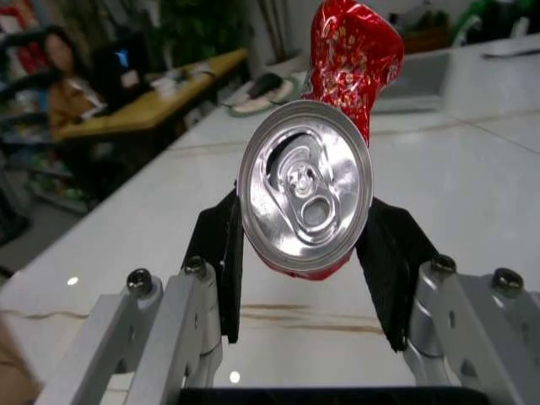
Give me the difference in range between the surface at (153, 180) and the surface at (359, 24), the first being farther. A rough figure will do. Answer in a sentence.
The offset in depth of the surface at (153, 180) relative to the surface at (359, 24) is 0.49m.
I'd like the distance from the camera to the surface at (389, 142). A rough figure will do. Tell me briefly.
The surface at (389, 142) sits 0.43m from the camera.
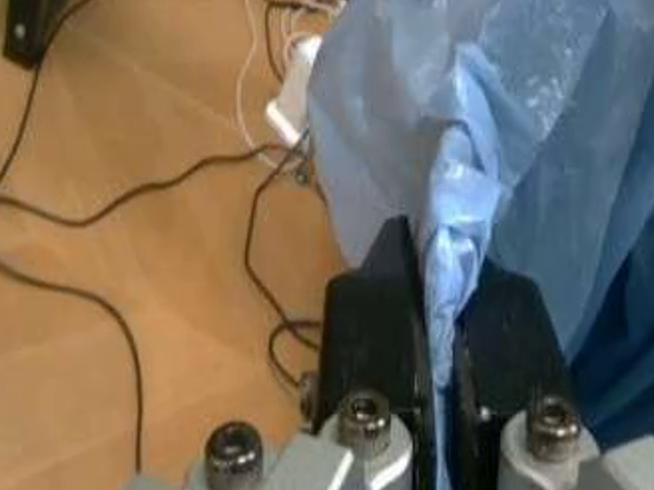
Give me the difference in range between the surface at (262, 6) and the surface at (62, 473), the first being farther. A rough figure will do. Answer in a sentence.
The offset in depth of the surface at (262, 6) relative to the surface at (62, 473) is 0.71m.
I'd like the distance from the camera to the surface at (150, 459). A rough figure will do. Tell me briefly.
The surface at (150, 459) sits 0.93m from the camera.
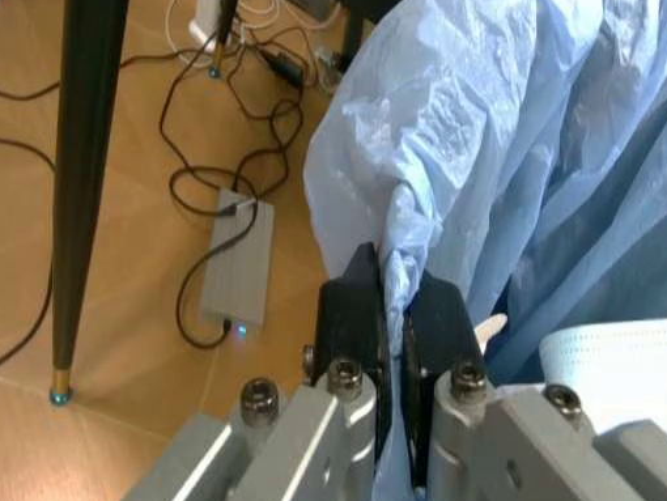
I'd like the distance from the camera to the surface at (158, 182). A rough figure will do. Tell me briefly.
The surface at (158, 182) sits 1.01m from the camera.
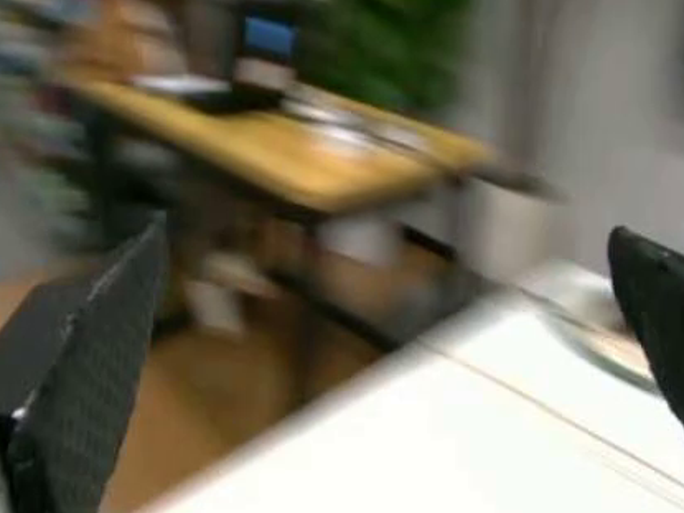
I'd like the distance from the camera to the surface at (607, 17). A rough figure will do. Tell me briefly.
The surface at (607, 17) sits 2.24m from the camera.
